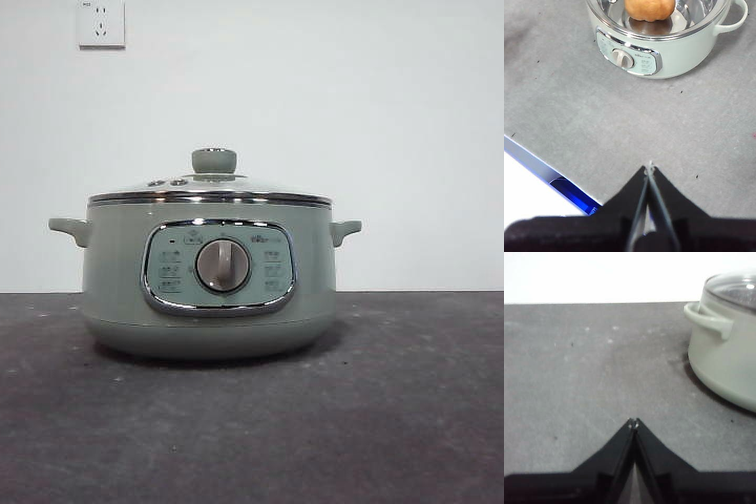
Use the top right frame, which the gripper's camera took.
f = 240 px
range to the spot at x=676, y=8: 48.2 cm
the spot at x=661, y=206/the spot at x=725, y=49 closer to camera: The spot at x=661, y=206
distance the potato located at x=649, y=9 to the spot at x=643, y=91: 14.7 cm
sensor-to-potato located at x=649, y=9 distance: 41.5 cm
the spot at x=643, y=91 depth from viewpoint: 47.2 cm
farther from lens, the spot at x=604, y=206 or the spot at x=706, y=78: The spot at x=706, y=78
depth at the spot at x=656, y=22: 46.1 cm
